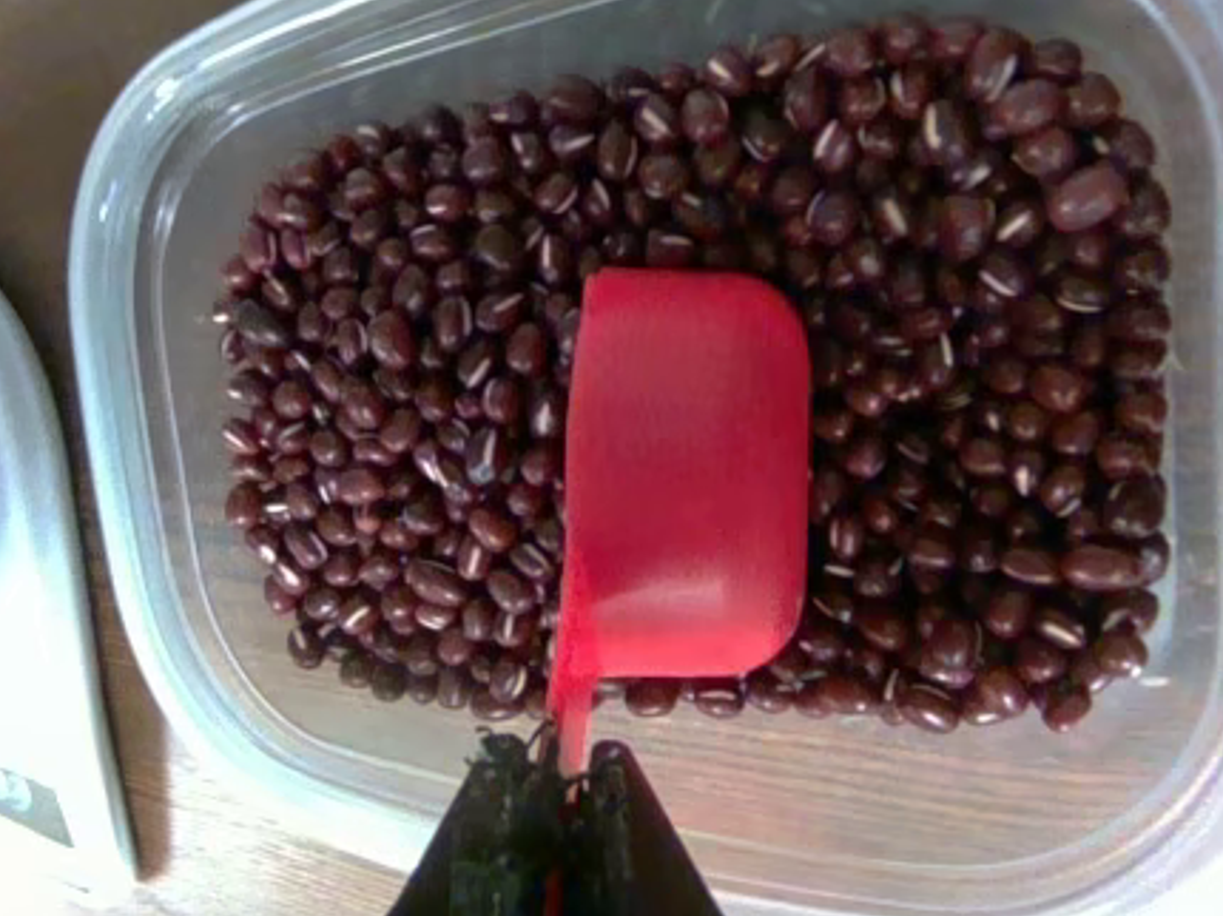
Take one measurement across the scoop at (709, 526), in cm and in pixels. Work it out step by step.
Real size ≈ 2.9 cm
Edges: (566, 518), (805, 532)
Apparent size = sqrt((805 - 566)^2 + (532 - 518)^2) = 239 px
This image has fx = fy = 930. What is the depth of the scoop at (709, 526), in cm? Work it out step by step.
Distance = focal length * real size / apparent size = 930 * 2.9 / 239 = 11.3 cm
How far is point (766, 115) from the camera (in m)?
0.115
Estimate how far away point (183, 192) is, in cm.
14.1
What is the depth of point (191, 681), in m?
0.148
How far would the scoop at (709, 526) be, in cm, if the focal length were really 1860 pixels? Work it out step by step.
Distance = focal length * real size / apparent size = 1860 * 2.9 / 239 = 22.6 cm
